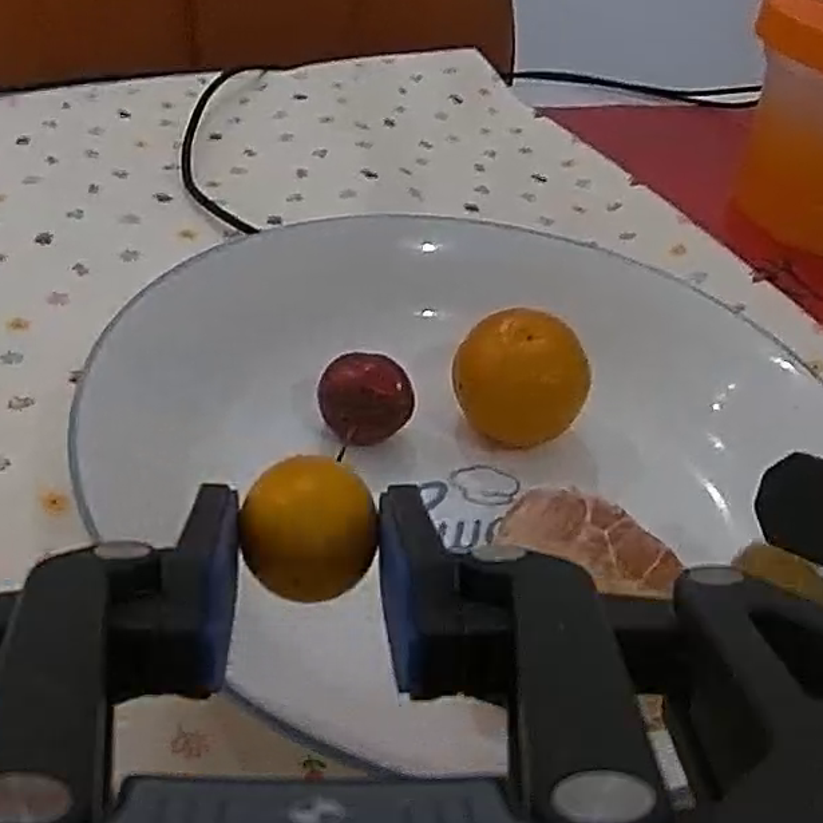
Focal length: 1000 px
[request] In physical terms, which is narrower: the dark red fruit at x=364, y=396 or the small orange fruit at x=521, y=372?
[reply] the dark red fruit
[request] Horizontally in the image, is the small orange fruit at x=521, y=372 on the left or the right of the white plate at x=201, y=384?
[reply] right
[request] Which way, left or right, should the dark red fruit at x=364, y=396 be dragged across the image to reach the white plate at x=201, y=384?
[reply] left
